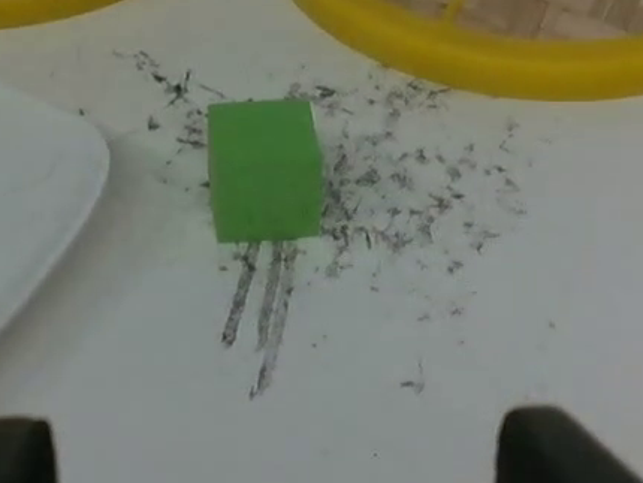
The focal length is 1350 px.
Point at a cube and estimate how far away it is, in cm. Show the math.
Position in the image: (266, 154)
Opposite edges: (262, 102), (269, 239)
Apparent size = sqrt((269 - 262)^2 + (239 - 102)^2) = 137 px
True size ≈ 4.6 cm
Distance from the camera = focal length * true size / apparent size = 1350 * 4.6 / 137 = 45.3 cm
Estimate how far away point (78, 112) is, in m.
0.509
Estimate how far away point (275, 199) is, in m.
0.446
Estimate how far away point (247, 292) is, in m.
0.441
